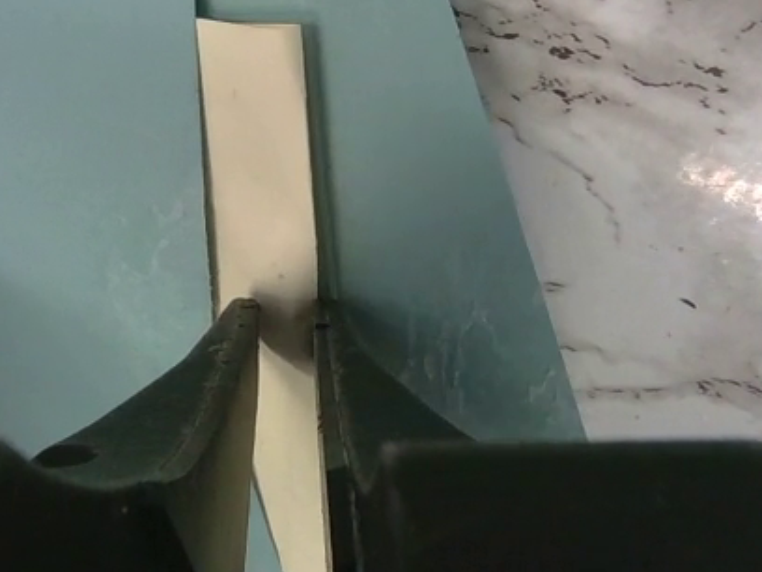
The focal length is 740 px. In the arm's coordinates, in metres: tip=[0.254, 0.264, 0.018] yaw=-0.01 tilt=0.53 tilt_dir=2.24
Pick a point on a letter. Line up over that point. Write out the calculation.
Letter: pixel (254, 143)
Spot straight below the gripper: (285, 316)
Error right in the picture ≈ -0.005 m
Error up in the picture ≈ 0.037 m
Picture right, in the arm's axes = (cos(yaw), sin(yaw)) = (cos(-0.01), sin(-0.01)) = (1.000, -0.010)
Picture up, in the arm's axes = (-sin(yaw), cos(yaw)) = (0.010, 1.000)
Move = error right × picture right + error up × picture up = -0.005 × (1.000, -0.010) + 0.037 × (0.010, 1.000) = (-0.005, 0.037) m
Target = tip + move = (0.254, 0.264) + (-0.005, 0.037) = (0.249, 0.301) m
Length of the move = √((-0.005)² + 0.037²) = 0.037 m
Already lined up (within 0.02 m)? 0.037 ≥ 0.02, so no
